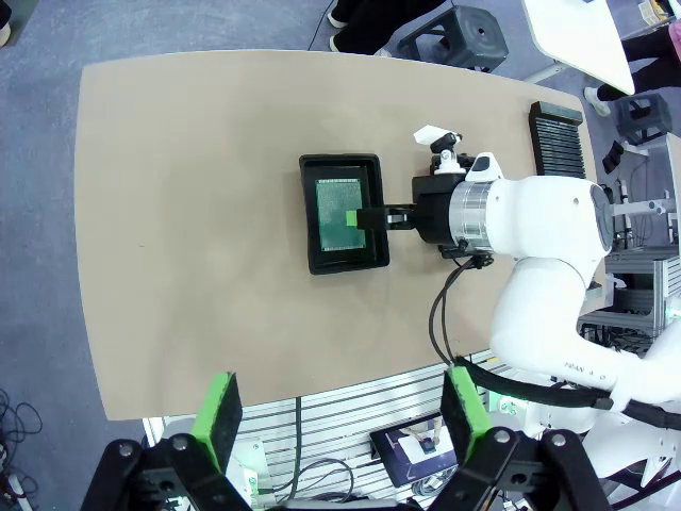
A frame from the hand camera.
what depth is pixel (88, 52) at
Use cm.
118.0 cm
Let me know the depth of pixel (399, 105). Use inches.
26.6 in
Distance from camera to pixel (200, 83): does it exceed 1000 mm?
No
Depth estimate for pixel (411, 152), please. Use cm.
68.3 cm
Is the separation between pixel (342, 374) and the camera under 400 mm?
No
